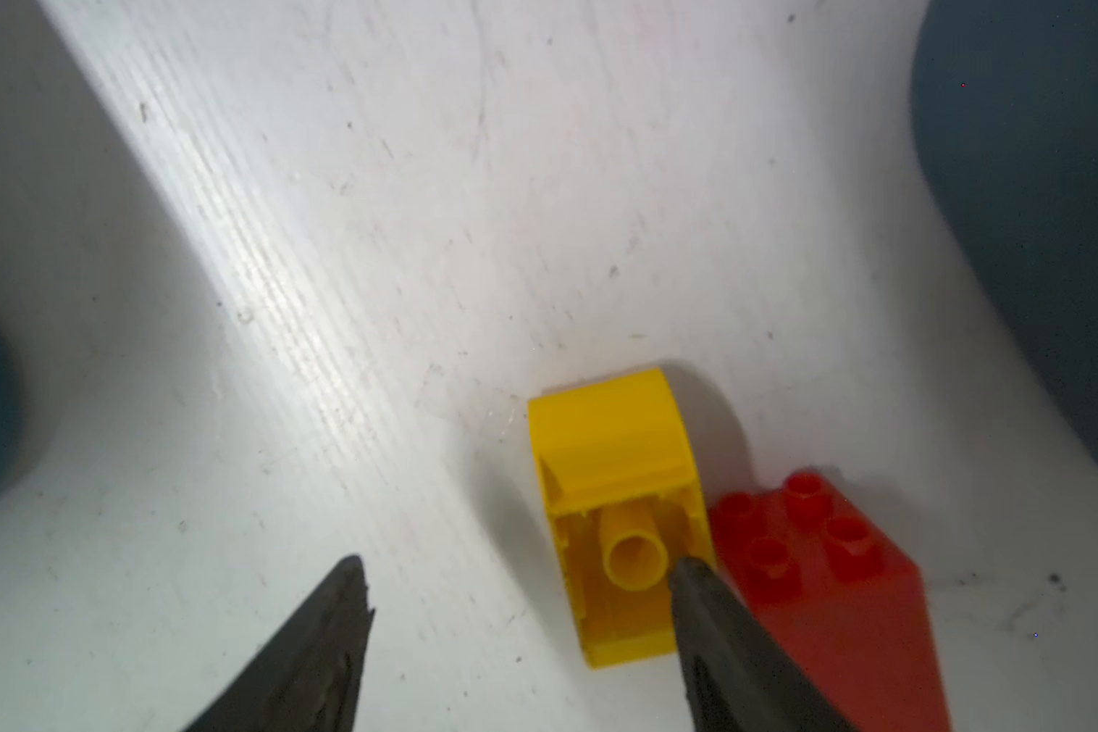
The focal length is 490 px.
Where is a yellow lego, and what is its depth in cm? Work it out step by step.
Position in the image: (614, 459)
Edges: (552, 538), (702, 500)
Span in the image = √((702 - 552)² + (538 - 500)²) = 155 px
Real span ≈ 3.1 cm
Distance = focal length × real span / span in the image = 490 × 3.1 / 155 = 9.8 cm
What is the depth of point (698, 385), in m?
0.12
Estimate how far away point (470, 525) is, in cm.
12.6
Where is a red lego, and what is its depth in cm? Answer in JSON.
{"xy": [831, 589], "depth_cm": 9.3}
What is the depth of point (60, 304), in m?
0.12
